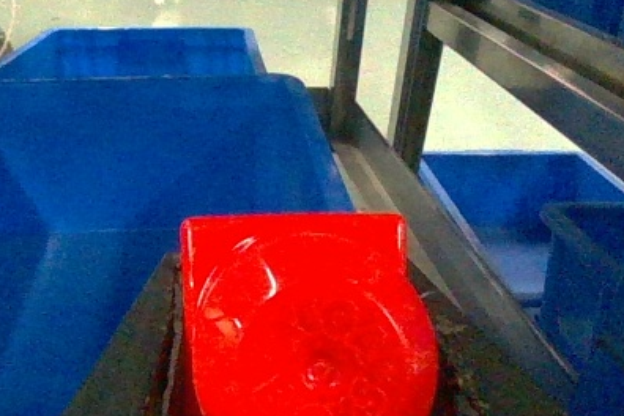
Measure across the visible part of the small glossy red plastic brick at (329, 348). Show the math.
Actual size ≈ 2.8 cm
Endpoints: (187, 350), (437, 347)
Apparent size = √((437 − 187)² + (350 − 347)²) = 250 px
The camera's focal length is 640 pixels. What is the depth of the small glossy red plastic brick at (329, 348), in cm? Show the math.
Depth = focal length × actual size / apparent size = 640 × 2.8 / 250 = 7.2 cm
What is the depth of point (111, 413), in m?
0.065
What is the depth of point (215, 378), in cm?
6.9
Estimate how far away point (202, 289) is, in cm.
7.5
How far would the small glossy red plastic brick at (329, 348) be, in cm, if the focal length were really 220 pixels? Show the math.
Depth = focal length × actual size / apparent size = 220 × 2.8 / 250 = 2.5 cm
